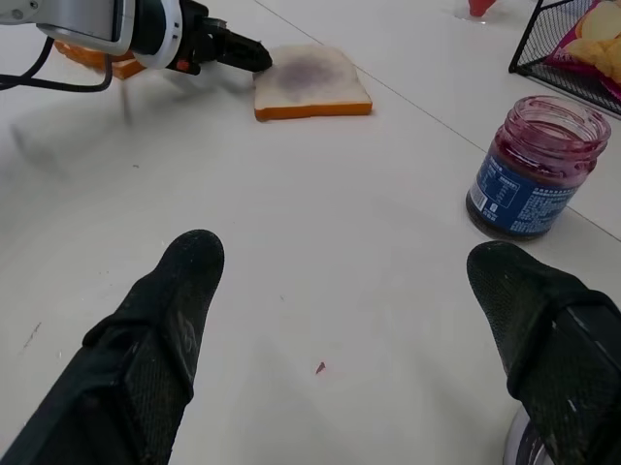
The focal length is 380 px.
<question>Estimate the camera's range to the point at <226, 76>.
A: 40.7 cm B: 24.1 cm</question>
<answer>A</answer>
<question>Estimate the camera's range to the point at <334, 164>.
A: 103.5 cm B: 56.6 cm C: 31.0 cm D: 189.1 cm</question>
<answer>C</answer>
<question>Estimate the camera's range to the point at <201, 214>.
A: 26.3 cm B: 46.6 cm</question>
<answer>A</answer>
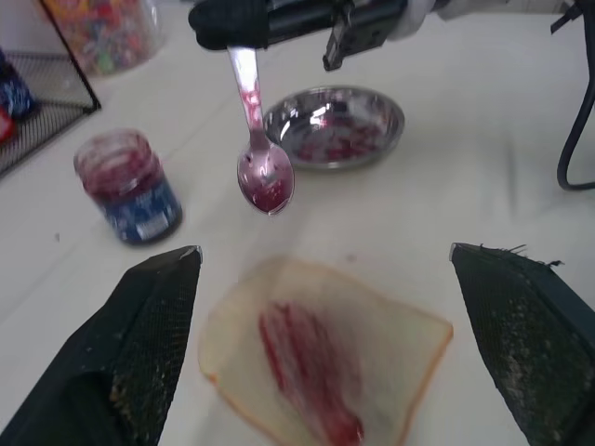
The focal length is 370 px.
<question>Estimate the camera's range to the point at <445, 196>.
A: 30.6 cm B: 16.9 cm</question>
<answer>A</answer>
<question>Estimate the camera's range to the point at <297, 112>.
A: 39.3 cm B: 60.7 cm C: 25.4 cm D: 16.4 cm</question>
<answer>A</answer>
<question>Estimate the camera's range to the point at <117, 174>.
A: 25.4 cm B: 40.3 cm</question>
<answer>A</answer>
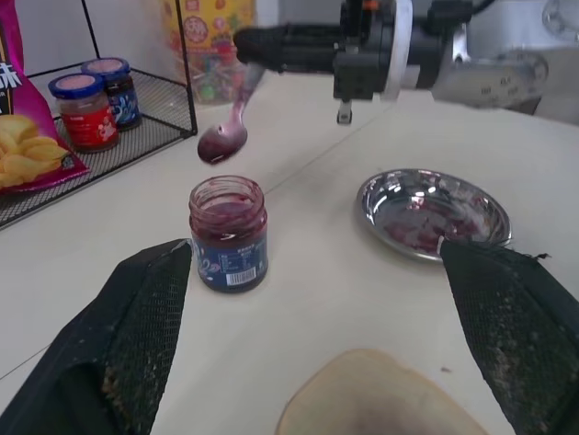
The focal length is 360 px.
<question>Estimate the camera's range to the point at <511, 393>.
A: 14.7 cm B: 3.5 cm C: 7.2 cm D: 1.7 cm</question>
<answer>C</answer>
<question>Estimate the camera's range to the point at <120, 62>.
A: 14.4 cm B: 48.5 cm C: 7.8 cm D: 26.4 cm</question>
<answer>B</answer>
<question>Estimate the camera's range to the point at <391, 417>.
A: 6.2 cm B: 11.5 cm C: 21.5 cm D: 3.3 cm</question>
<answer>C</answer>
